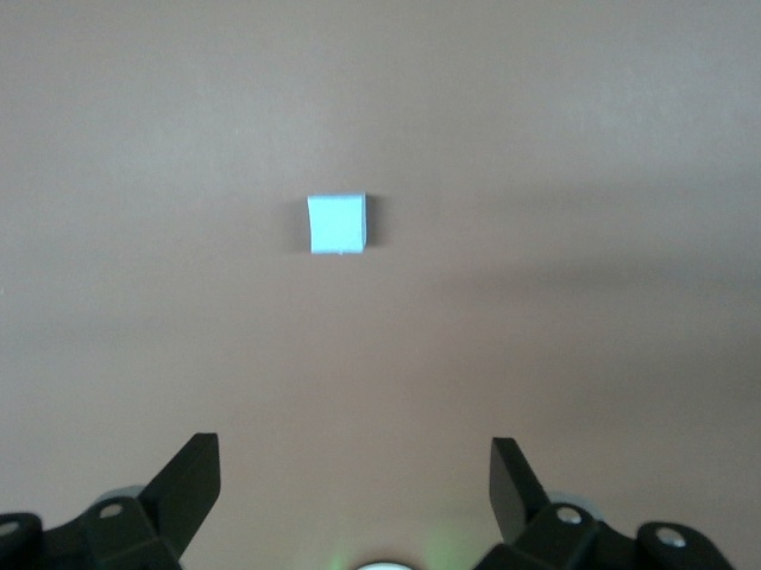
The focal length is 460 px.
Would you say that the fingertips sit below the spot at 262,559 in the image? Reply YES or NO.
NO
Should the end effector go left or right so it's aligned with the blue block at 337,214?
left
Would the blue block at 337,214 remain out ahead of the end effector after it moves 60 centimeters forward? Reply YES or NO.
NO
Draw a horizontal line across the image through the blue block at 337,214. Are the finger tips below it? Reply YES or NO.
YES
